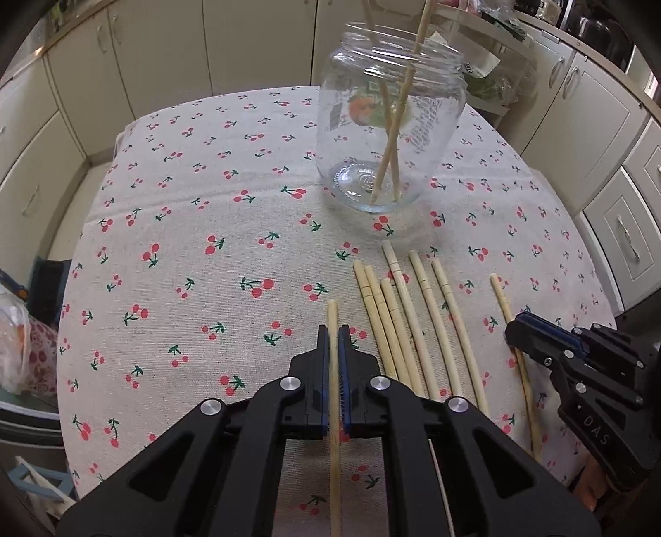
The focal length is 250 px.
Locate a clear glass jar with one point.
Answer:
(391, 124)

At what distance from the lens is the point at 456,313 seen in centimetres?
14.1

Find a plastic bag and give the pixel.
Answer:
(21,339)

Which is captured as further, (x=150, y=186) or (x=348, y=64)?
(x=150, y=186)

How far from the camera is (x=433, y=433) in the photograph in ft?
0.208

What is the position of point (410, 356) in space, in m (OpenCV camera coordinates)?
(0.044, 0.047, 0.127)

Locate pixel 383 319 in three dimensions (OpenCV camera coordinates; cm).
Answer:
(3.0, 2.8, 13.6)

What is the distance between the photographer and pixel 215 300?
13.3cm

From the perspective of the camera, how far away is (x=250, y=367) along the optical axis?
11.8 centimetres

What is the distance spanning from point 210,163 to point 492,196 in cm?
26.2

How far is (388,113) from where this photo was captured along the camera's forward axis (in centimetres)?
10.5

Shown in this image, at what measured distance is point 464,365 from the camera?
0.417 feet

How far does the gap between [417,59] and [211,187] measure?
0.536ft

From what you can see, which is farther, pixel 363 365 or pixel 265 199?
pixel 265 199

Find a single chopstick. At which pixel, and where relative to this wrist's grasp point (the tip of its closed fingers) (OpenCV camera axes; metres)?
[333, 318], offset (0.003, -0.008, 0.005)

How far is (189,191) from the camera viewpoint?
0.171 m

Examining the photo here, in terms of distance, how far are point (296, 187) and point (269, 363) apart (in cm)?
12.4

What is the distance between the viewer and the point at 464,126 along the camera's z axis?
267 mm

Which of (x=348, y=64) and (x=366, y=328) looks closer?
(x=348, y=64)

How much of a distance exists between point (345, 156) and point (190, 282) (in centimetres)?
12.1
